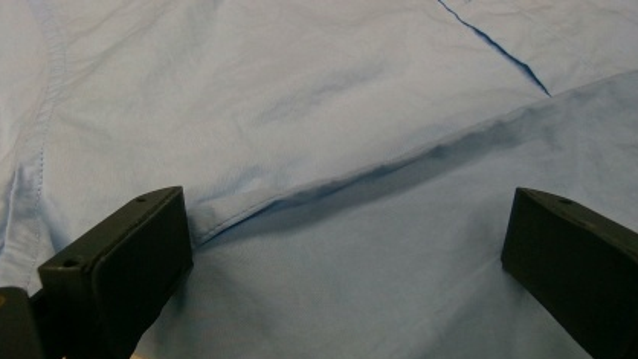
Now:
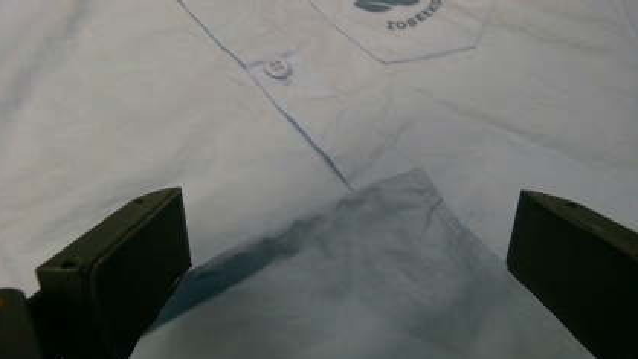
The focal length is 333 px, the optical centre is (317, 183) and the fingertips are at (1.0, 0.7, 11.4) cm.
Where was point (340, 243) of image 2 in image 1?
[567, 136]
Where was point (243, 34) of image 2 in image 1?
out of view
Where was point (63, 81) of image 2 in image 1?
out of view
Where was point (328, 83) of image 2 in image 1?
[511, 1]
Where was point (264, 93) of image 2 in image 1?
[446, 9]
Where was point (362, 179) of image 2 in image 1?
[564, 87]
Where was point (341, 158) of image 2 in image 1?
[539, 67]
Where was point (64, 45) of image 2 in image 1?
out of view
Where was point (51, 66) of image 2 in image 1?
out of view
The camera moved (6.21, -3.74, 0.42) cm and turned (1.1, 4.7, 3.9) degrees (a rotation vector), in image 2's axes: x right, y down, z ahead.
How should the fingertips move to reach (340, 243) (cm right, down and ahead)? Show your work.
In image 1: (567, 136)
Lens distortion: small
With the camera's turn undone = (567, 136) rotated by (-1.1, -4.7, -3.9) degrees = (523, 130)
Parallax in x = 523 - 340 = 183 px
Pixels from centre = 523 - 317 = 206 px
Depth = (focal length · move right - pixels from centre · move ahead) / parallax = (333 · 6.21 - 206 · 0.42) / 183 = (2067.93 - 86.52) / 183 = 1981.41 / 183 = 10.8 cm
Right of the camera = (x - centre x) · depth / focal length = (340 - 317) · 10.8 / 333 = 0.7 cm
Down from the camera = (y - centre y) · depth / focal length = (243 - 183) · 10.8 / 333 = 1.9 cm
Offset = (right, down, depth) - fingertips = (0.7, 1.9, 10.8) - (1.0, 0.7, 11.4) = (-0.3, 1.2, -0.6) cm
Is that point where the fingertips would close? yes
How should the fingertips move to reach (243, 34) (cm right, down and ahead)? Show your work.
In image 1: out of view, so can't triangulate
Depth by eye ≈ 16.1 cm
Right of the camera = (x - centre x) · depth / focal length = (243 - 317) · 16.1 / 333 = -3.6 cm
Down from the camera = (y - centre y) · depth / focal length = (34 - 183) · 16.1 / 333 = -7.2 cm
Offset = (right, down, depth) - fingertips = (-3.6, -7.2, 16.1) - (1.0, 0.7, 11.4) = (-4.6, -7.9, 4.7) cm
Is that point where the fingertips would close? no
